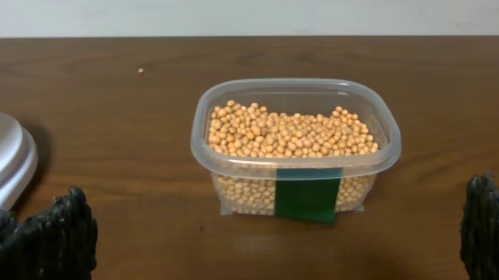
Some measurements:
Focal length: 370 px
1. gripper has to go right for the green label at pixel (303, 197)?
Yes.
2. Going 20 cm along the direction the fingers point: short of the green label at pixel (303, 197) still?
No.
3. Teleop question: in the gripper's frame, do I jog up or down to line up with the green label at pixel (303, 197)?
Down.
